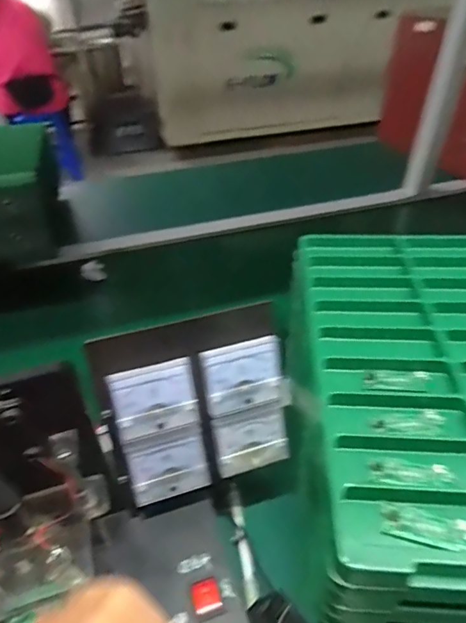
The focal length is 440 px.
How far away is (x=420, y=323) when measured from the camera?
435mm

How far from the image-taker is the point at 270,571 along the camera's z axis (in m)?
0.410

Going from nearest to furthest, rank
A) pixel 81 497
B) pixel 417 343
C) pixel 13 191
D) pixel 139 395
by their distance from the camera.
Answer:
pixel 81 497, pixel 139 395, pixel 417 343, pixel 13 191

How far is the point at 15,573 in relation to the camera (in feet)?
0.954

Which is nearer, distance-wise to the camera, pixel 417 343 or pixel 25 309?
pixel 417 343

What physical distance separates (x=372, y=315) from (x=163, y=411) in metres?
0.233

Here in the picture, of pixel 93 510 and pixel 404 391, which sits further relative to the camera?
pixel 404 391

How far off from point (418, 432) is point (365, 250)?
0.252 metres

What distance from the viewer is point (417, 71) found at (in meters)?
1.137

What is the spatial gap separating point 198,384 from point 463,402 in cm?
21.5

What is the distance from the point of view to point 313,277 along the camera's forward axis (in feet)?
1.593

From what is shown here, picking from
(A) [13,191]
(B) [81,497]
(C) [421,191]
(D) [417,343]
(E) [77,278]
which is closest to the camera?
(B) [81,497]

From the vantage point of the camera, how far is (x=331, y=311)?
0.449 metres

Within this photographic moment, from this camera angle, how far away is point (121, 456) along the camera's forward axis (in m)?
0.351

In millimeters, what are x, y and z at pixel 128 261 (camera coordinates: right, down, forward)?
(-189, -90, 792)

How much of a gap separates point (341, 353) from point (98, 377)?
0.716 feet

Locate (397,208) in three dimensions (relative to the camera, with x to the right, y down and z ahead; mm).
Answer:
(383, -238, 1036)

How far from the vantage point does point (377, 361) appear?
1.314ft

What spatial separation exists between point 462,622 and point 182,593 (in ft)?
0.652

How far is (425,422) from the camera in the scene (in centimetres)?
35.1

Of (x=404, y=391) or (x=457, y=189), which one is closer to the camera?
(x=404, y=391)

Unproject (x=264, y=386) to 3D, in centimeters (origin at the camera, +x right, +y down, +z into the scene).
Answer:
(2.7, 6.4, 37.3)

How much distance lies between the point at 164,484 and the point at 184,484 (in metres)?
0.017
